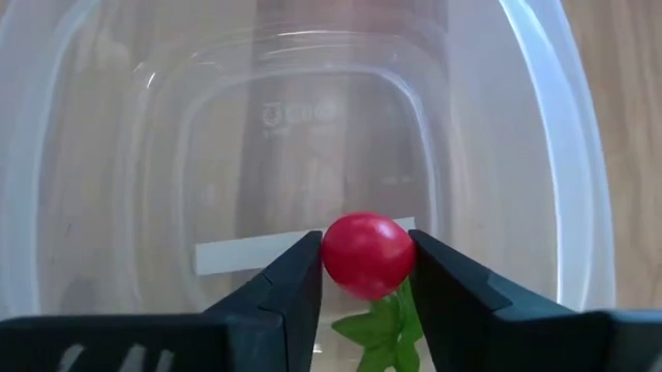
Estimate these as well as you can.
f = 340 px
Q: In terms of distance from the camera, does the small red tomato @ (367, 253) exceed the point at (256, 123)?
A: No.
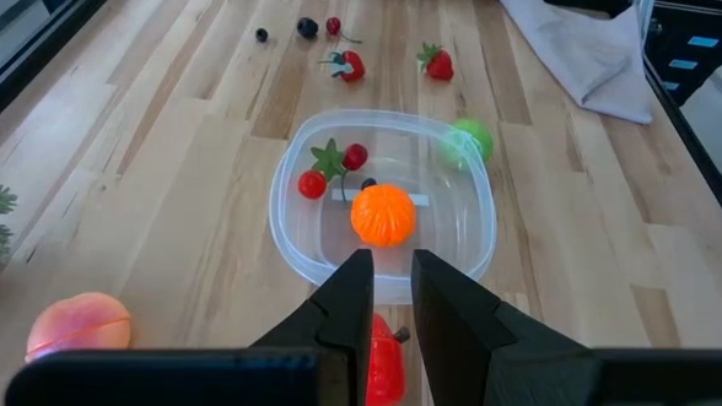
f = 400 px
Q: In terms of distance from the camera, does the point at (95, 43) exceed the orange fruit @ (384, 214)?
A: Yes.
